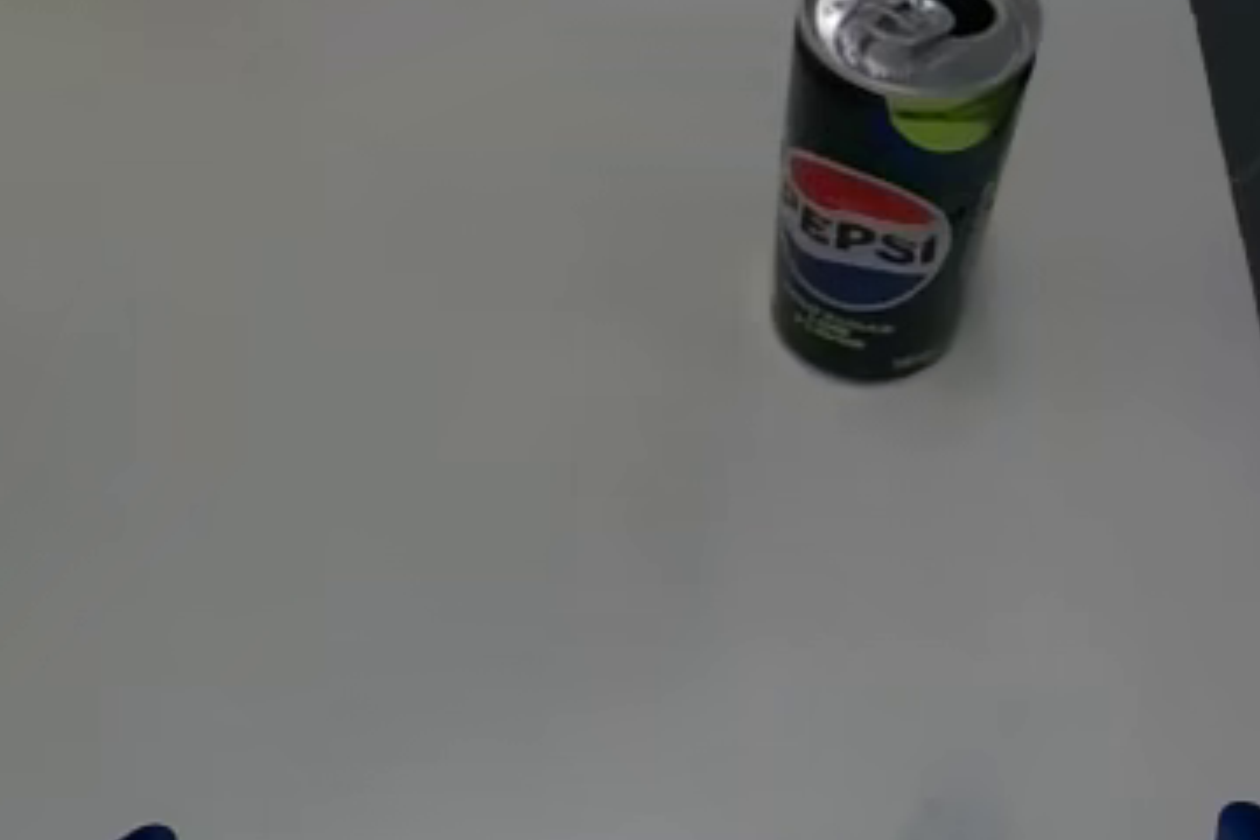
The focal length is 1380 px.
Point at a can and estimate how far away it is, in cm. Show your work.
Location: (908, 92)
Edges: (784, 128), (994, 181)
Apparent size = sqrt((994 - 784)**2 + (181 - 128)**2) = 217 px
Physical size ~ 4.8 cm
Depth = focal length * physical size / apparent size = 1380 * 4.8 / 217 = 30.5 cm
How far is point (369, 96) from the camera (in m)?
0.41
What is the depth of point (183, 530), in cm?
33.4
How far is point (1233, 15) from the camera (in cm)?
166.9
